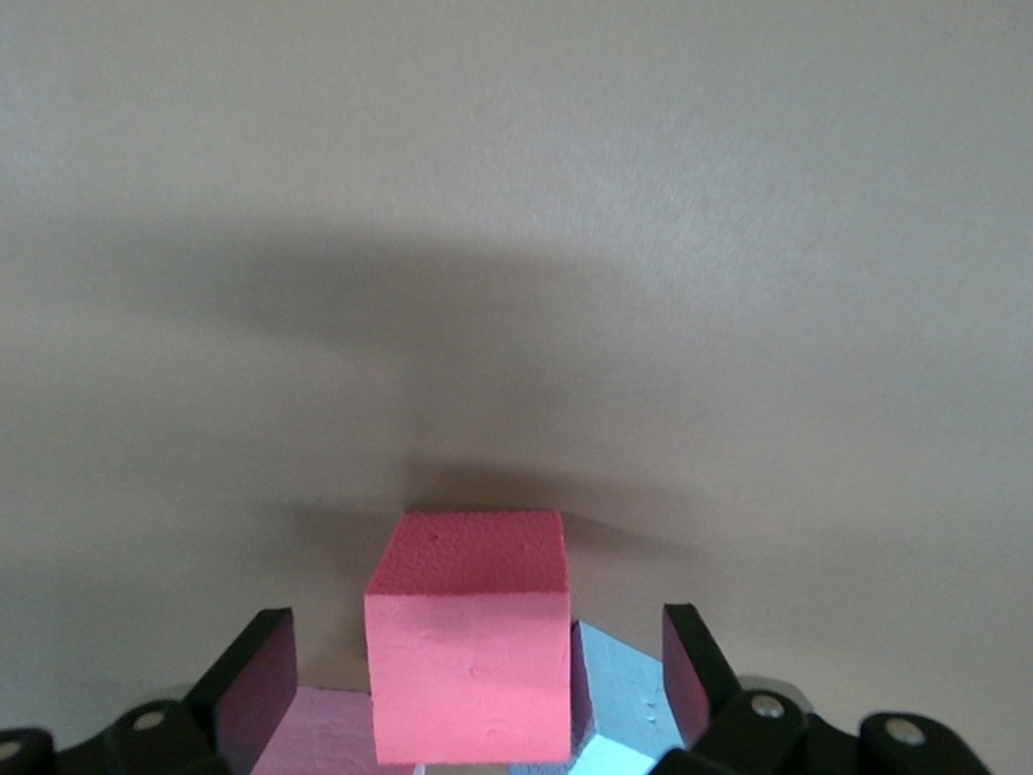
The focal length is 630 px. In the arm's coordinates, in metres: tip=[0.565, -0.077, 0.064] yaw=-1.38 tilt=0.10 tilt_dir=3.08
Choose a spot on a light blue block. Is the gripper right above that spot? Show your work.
Light blue block: pixel (625, 727)
Going straight down, the gripper lands at: (486, 563)
Gap right in the image ≈ 0.045 m
Gap up in the image ≈ -0.059 m
Image right, in the arm's axes = (cos(yaw), sin(yaw)) = (cos(-1.38), sin(-1.38)) = (0.190, -0.982)
Image up, in the arm's axes = (-sin(yaw), cos(yaw)) = (0.982, 0.190)
Move = gap right · image right + gap up · image up = 0.045 · (0.190, -0.982) + (-0.059) · (0.982, 0.190) = (-0.049, -0.055) m
Goal = tip + move = (0.565, -0.077) + (-0.049, -0.055) = (0.516, -0.132) m
Distance to move = √((-0.049)² + (-0.055)²) = 0.074 m
Lined up (within 0.02 m)? 0.074 ≥ 0.02, so no
